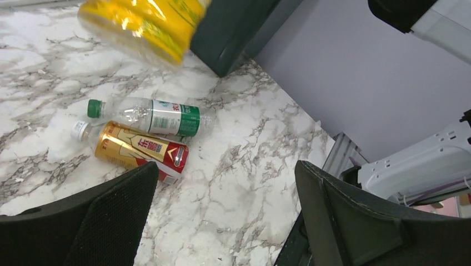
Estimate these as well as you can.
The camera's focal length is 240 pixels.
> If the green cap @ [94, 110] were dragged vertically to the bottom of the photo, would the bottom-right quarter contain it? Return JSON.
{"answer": "no"}
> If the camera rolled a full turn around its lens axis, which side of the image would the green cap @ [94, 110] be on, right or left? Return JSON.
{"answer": "left"}
